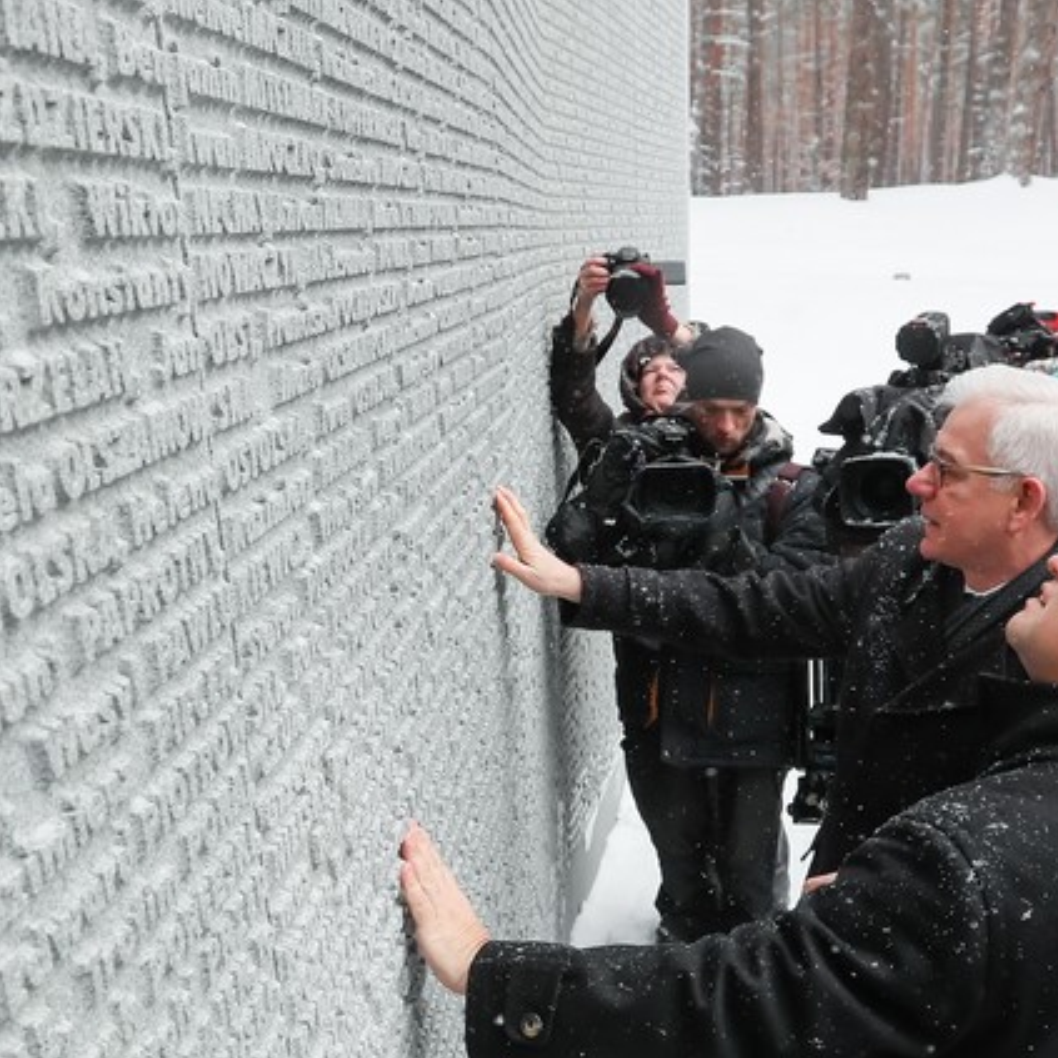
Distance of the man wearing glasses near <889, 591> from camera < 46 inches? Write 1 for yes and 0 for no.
0
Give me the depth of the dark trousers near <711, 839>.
I'd say 324.5 centimetres.
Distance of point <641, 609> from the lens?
It's 256.1 centimetres away.
